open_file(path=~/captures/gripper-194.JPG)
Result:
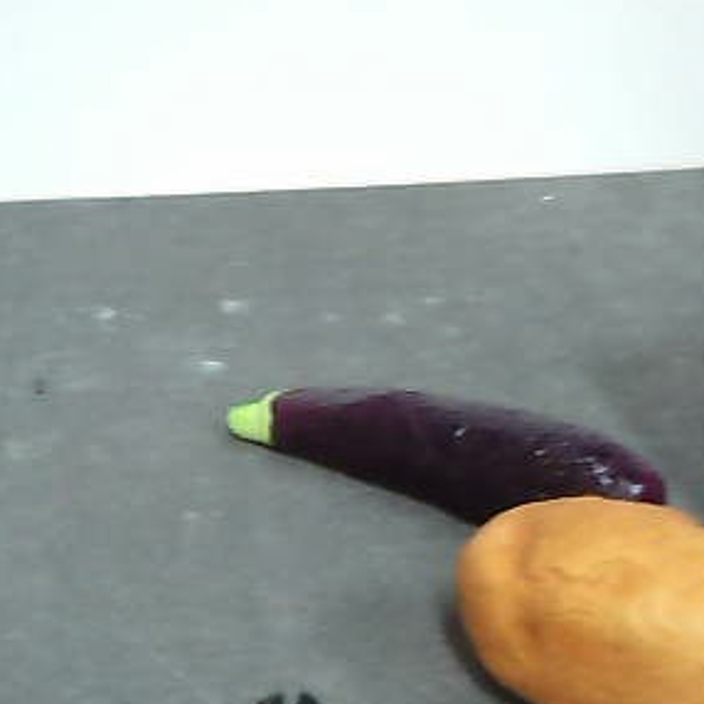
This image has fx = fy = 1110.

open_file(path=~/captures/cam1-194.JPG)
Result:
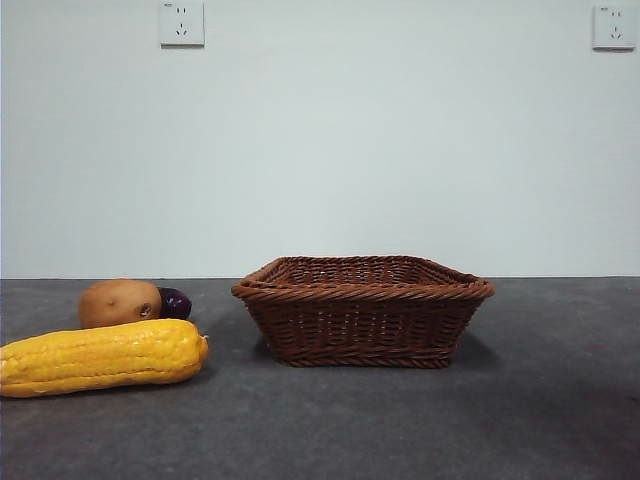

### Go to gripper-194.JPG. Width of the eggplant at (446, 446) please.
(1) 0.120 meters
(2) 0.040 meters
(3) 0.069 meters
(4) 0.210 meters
(2)

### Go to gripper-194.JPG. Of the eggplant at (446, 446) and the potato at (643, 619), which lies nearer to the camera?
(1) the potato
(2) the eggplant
(1)

